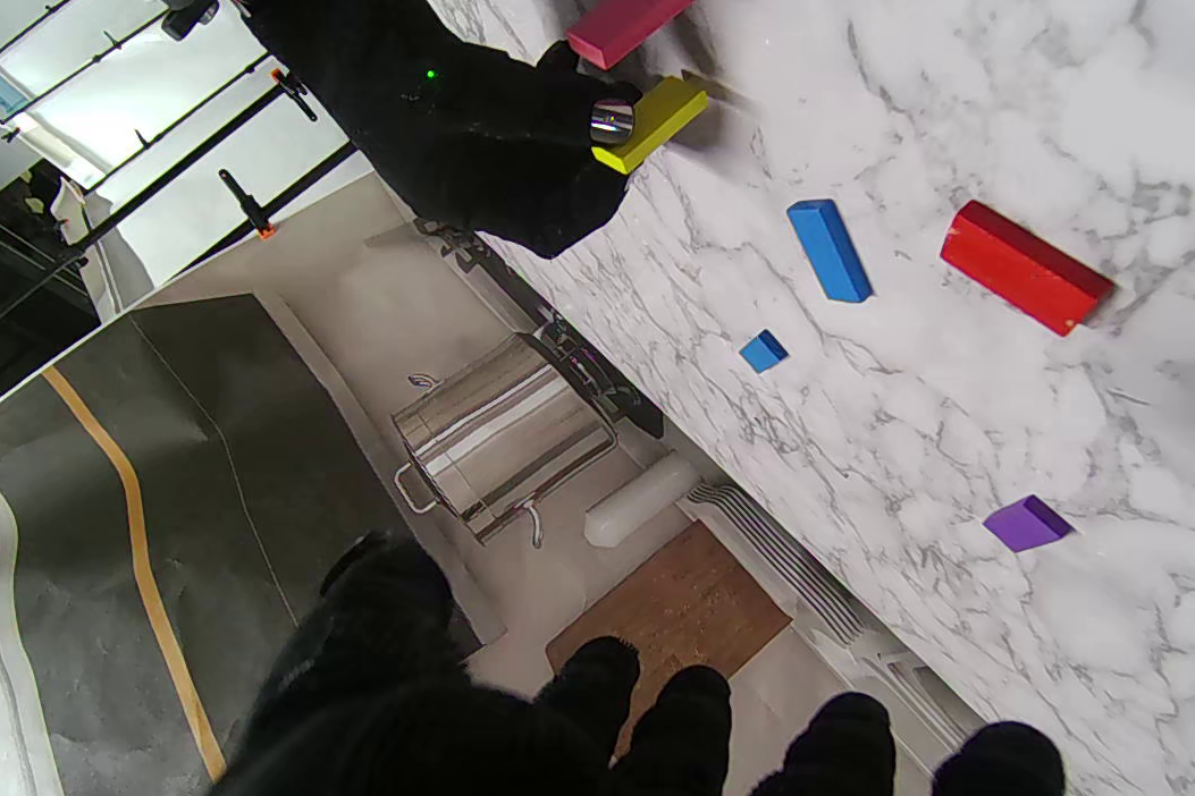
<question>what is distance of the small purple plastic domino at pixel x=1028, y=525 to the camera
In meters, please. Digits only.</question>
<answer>0.26</answer>
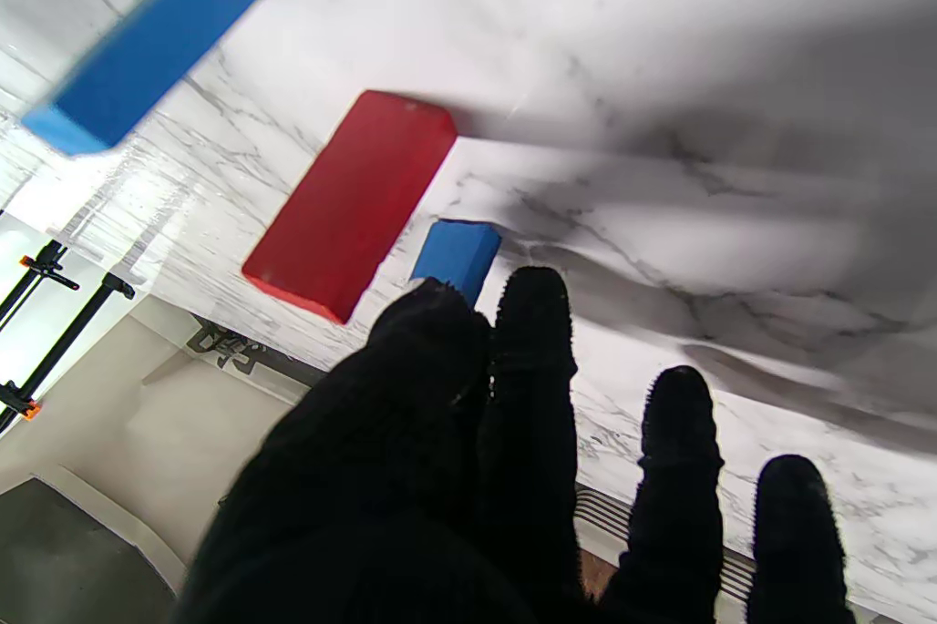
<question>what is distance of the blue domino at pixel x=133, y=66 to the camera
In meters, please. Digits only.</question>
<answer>0.06</answer>
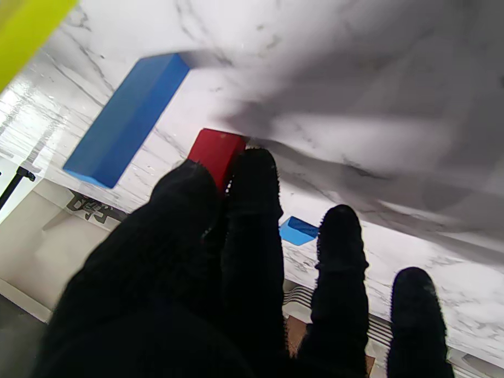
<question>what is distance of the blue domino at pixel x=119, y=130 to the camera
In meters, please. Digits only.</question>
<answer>0.08</answer>
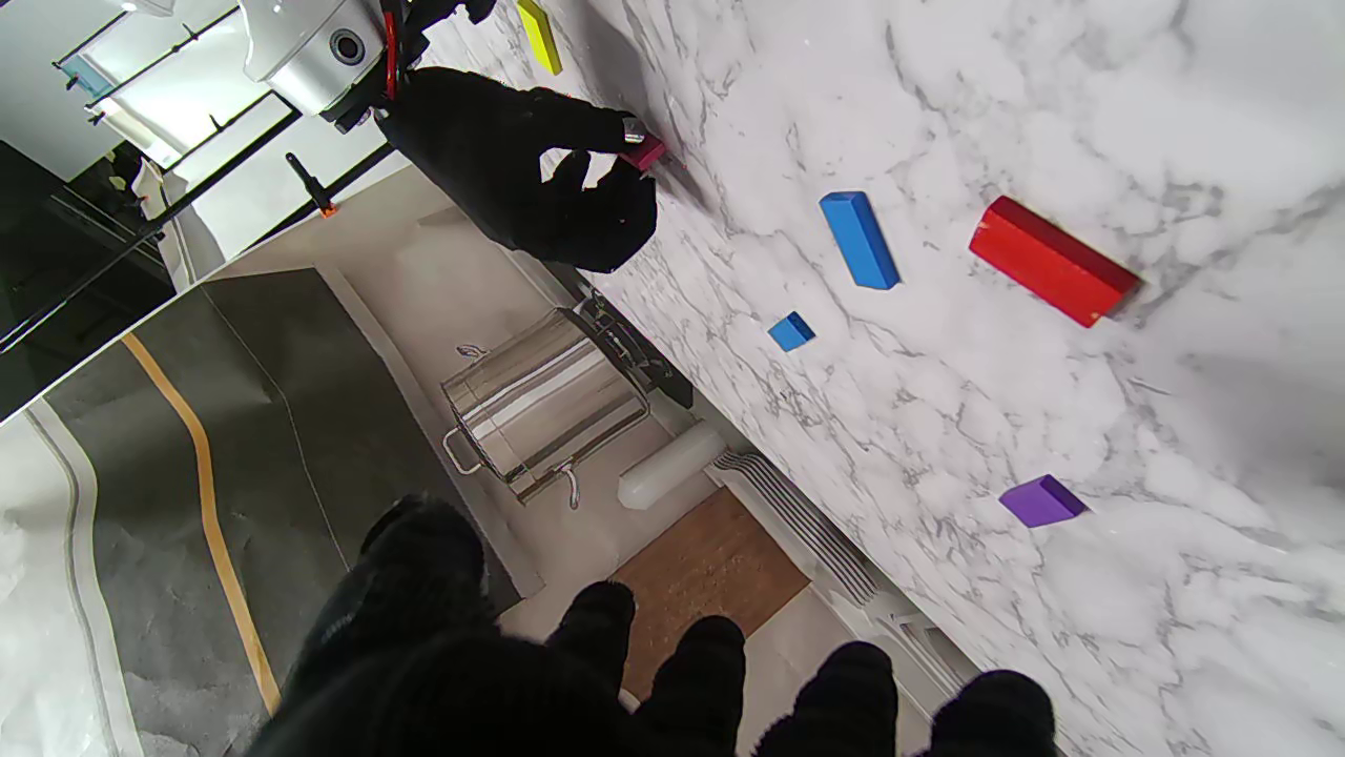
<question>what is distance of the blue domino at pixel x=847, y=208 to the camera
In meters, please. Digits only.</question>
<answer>0.22</answer>
